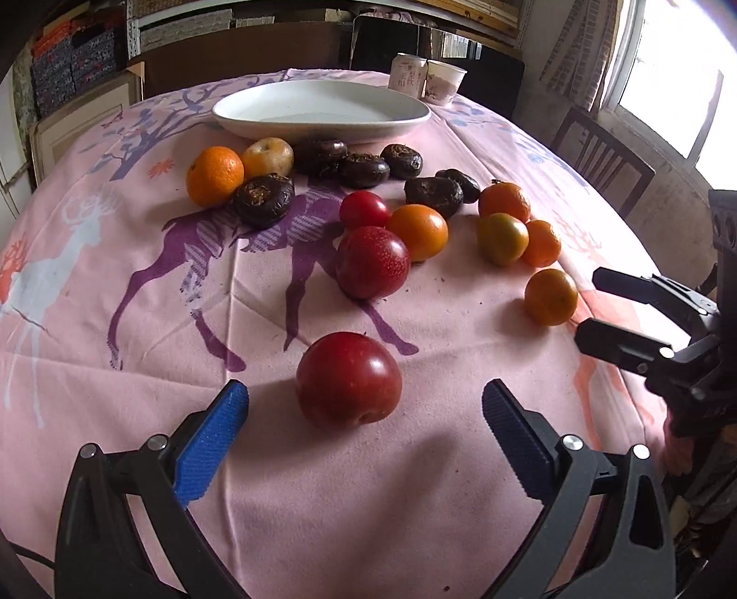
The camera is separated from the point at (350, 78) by 0.474 meters.
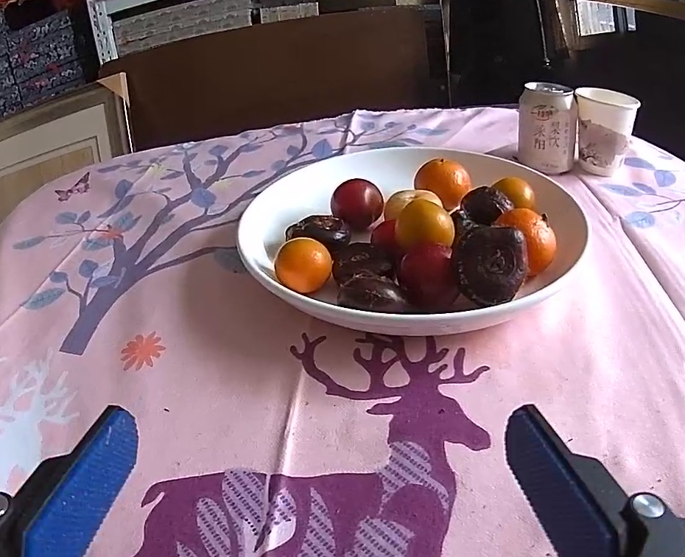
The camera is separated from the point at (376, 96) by 1.139 meters.
